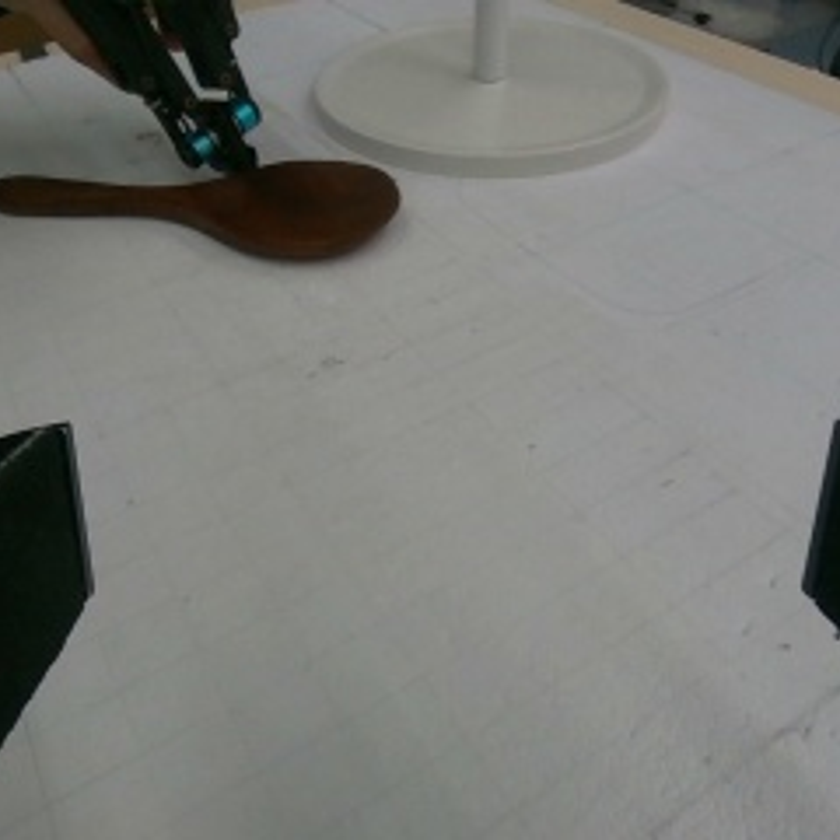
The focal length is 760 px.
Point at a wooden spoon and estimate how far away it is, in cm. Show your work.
Pixel: (299, 208)
Opposite edges: (1, 210), (393, 210)
Size in the image = 393 − 1 = 392 px
Physical size ≈ 20.2 cm
Depth = focal length × physical size ÷ size in the image = 760 × 20.2 ÷ 392 = 39.2 cm
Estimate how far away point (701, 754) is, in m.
0.183
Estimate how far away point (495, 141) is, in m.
0.394
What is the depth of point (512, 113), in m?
0.416
